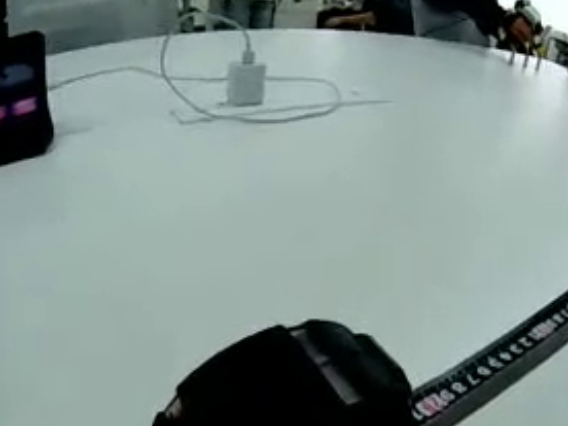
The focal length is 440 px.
please estimate depth for pixel (418,112)
Give it in centimeters. Digits only.
Answer: 61.3
please estimate depth for pixel (468,262)
Give it in centimeters. Digits only.
Answer: 30.7
please estimate depth for pixel (71,58)
Give it in centimeters. Digits only.
Answer: 83.0
please estimate depth for pixel (31,184)
Give it in centimeters. Digits only.
Answer: 36.7
please estimate depth for pixel (447,29)
Give it in centimeters. Digits only.
Answer: 149.2
please estimate depth for pixel (494,165)
Give it in centimeters. Digits only.
Answer: 47.6
Compute the norm of the vector from pixel (71,58) to pixel (31,184). Give it in centimeters. Digits only.
Answer: 60.2
From this vantage point, how far off is pixel (66,350), in centimeters? Digits only.
Answer: 21.3
